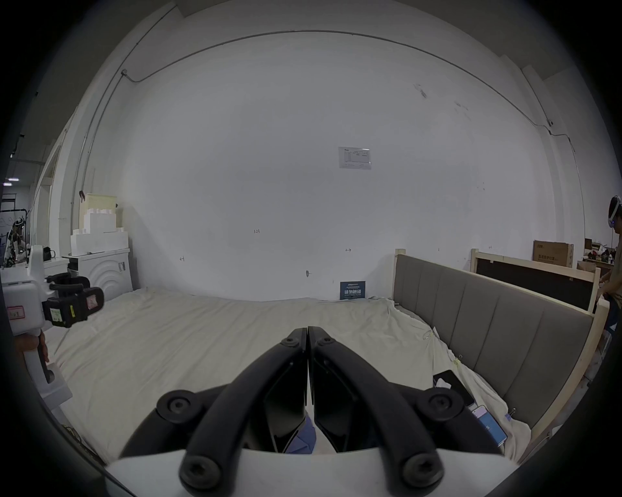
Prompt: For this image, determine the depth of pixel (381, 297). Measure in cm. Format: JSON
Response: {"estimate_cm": 115.7}

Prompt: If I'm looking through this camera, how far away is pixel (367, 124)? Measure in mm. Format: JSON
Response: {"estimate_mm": 1131}

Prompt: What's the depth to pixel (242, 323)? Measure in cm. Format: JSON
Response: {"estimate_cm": 83.4}

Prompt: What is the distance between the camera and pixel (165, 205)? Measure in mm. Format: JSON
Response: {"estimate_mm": 1181}

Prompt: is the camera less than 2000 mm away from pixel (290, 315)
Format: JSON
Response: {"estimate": true}

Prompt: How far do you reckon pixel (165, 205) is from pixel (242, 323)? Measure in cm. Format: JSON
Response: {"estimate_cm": 117.9}

